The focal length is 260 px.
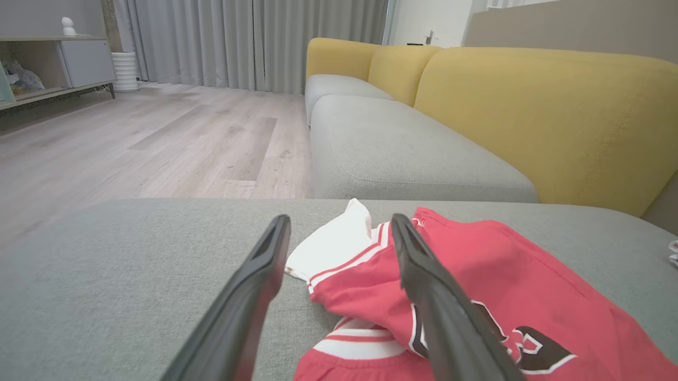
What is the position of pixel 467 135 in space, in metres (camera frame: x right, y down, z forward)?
(0.520, -0.272, 1.044)

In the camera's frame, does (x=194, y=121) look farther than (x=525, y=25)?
Yes

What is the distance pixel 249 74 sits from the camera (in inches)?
124.93

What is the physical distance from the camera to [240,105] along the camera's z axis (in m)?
2.444

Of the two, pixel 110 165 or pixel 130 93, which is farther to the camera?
pixel 130 93

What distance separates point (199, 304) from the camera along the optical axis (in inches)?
8.63

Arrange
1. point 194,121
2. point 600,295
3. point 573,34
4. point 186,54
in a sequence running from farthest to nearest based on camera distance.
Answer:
point 186,54, point 194,121, point 573,34, point 600,295

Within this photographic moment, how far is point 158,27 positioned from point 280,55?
136.8cm

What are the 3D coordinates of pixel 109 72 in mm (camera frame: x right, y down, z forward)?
(-1945, -1106, 2090)

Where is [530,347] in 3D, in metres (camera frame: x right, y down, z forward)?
(0.143, 0.109, 0.188)

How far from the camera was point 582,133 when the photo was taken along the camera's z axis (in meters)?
0.618

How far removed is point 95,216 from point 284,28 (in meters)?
3.385

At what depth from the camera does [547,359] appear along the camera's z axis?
0.585 feet

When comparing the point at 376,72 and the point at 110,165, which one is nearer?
the point at 110,165

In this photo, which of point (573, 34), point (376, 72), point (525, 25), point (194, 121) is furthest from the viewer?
point (376, 72)

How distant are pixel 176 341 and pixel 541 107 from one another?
968mm

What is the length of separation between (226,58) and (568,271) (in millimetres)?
3677

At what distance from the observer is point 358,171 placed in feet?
2.015

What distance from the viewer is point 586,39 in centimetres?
88.6

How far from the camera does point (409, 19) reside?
2399 mm

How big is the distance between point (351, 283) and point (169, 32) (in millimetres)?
3823

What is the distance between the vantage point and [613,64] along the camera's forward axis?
580 mm

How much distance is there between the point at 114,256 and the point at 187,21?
3.596 m
